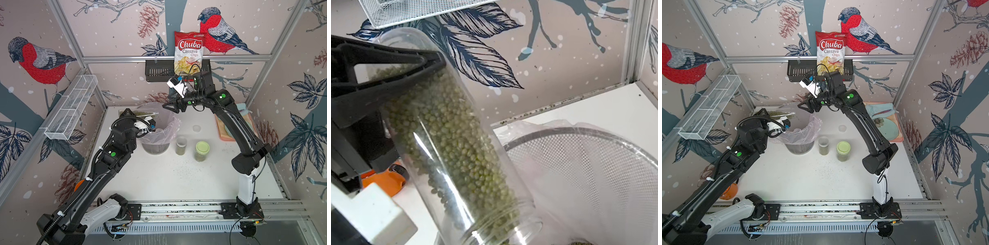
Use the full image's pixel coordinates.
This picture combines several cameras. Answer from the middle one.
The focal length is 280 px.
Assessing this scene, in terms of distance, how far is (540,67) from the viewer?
710mm

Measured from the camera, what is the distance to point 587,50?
70.1 centimetres

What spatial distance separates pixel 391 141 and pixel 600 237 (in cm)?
34.1

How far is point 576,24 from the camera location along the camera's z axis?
64.9cm

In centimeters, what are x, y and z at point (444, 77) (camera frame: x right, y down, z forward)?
(-3.4, -3.1, 21.7)

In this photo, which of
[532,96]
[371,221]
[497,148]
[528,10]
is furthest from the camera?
[532,96]

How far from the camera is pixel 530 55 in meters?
0.684

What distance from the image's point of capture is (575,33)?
0.665 m

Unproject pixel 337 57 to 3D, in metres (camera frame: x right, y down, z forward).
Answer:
(-0.101, -0.040, 0.208)

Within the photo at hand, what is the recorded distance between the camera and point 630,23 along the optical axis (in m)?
0.662

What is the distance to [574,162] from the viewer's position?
333 millimetres

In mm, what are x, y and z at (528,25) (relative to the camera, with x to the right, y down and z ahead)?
(82, -208, 634)

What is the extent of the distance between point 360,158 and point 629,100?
0.644 metres

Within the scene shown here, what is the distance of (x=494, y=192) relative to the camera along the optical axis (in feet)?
0.552

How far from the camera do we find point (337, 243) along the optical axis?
15.3cm

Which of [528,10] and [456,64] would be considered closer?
[528,10]

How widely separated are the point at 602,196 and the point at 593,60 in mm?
470

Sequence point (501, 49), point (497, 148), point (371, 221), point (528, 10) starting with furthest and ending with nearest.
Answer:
point (501, 49) → point (528, 10) → point (497, 148) → point (371, 221)

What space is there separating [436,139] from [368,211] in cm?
5.5

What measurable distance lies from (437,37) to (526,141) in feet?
1.279

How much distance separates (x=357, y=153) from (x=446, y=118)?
6.5cm

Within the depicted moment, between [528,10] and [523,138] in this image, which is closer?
[523,138]

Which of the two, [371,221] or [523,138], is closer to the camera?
[371,221]
